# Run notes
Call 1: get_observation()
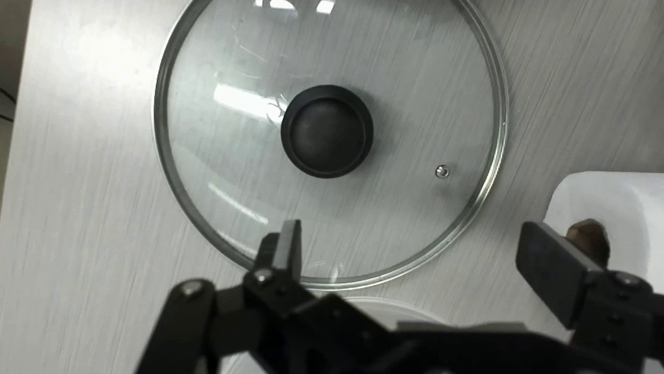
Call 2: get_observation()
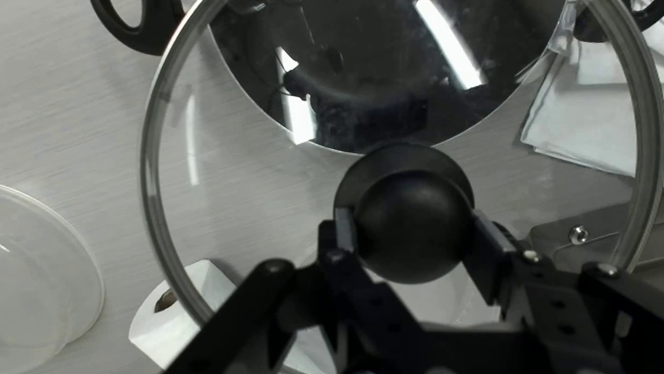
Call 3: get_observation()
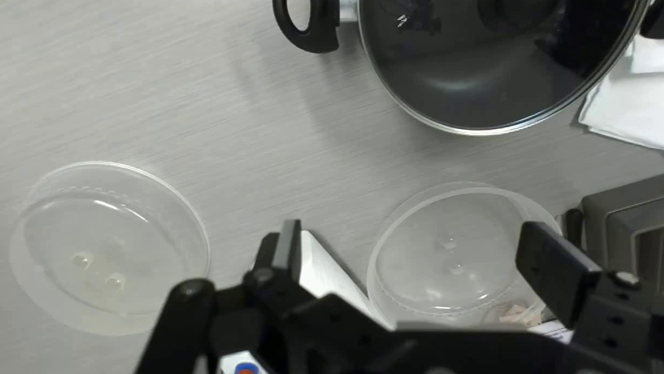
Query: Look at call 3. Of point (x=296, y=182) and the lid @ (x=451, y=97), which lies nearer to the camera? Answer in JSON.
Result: {"value": "lid @ (x=451, y=97)"}
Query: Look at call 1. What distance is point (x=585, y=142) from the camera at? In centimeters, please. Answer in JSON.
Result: {"value_cm": 29.1}
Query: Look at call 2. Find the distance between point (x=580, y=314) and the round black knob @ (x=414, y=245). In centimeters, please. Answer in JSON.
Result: {"value_cm": 6.6}
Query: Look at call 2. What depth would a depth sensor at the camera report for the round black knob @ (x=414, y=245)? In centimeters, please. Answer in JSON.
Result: {"value_cm": 15.3}
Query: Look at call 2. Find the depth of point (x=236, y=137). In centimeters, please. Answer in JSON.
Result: {"value_cm": 41.8}
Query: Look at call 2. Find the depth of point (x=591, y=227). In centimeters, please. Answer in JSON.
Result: {"value_cm": 43.4}
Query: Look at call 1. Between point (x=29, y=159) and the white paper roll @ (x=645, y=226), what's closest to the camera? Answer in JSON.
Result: {"value": "white paper roll @ (x=645, y=226)"}
